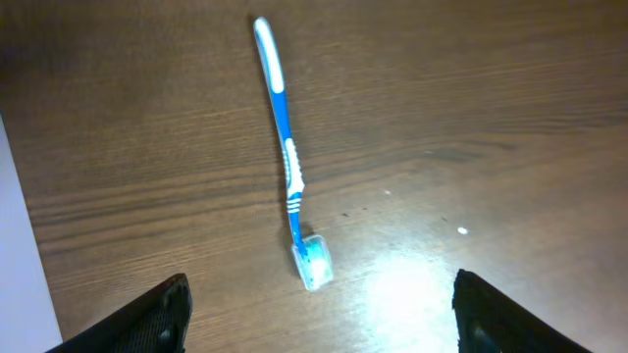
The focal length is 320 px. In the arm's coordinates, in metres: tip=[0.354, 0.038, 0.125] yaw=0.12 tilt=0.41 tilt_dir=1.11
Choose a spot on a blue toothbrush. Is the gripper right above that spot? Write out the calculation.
Blue toothbrush: pixel (312, 259)
Where the gripper would land: (267, 207)
Offset right in the picture ~ 0.030 m
Offset up in the picture ~ -0.036 m
Picture right, in the arm's axes = (cos(yaw), sin(yaw)) = (cos(0.12), sin(0.12)) = (0.993, 0.120)
Picture up, in the arm's axes = (-sin(yaw), cos(yaw)) = (-0.120, 0.993)
Move = offset right * picture right + offset up * picture up = 0.030 * (0.993, 0.120) + (-0.036) * (-0.120, 0.993) = (0.034, -0.032) m
New position = tip + move = (0.354, 0.038) + (0.034, -0.032) = (0.388, 0.006) m
Distance to move = sqrt(0.034**2 + (-0.032)**2) = 0.047 m
Lined up (within 0.02 m)? 0.047 >= 0.02, so no
